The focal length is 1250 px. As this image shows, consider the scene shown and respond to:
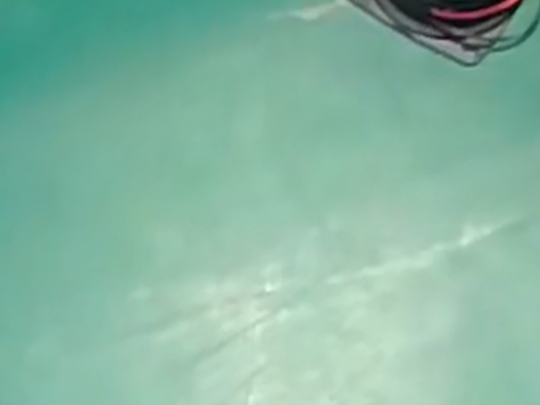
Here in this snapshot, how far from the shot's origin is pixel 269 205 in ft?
1.228

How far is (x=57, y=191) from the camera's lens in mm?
371

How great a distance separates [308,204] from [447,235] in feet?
0.139

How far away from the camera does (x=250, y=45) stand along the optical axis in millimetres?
390

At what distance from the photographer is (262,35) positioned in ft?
1.283

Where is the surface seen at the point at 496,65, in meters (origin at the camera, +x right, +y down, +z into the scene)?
(0.071, -0.043, 0.391)

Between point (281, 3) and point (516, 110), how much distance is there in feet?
0.264

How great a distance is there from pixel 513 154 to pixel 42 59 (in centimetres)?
14.6

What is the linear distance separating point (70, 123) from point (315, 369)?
10.4 centimetres

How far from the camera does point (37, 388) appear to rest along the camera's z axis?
35.7cm

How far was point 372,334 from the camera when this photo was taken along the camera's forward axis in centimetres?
35.9

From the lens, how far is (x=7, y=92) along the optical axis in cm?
37.8

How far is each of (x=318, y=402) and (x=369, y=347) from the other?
0.022 metres

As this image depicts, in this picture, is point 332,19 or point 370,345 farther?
point 332,19

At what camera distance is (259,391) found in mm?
355

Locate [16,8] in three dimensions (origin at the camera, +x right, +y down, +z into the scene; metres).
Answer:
(-0.077, -0.059, 0.385)

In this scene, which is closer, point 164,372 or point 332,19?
point 164,372

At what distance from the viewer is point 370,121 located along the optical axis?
0.383 metres

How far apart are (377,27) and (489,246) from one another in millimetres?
79

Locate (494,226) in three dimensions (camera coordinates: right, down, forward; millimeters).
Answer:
(67, 7, 371)
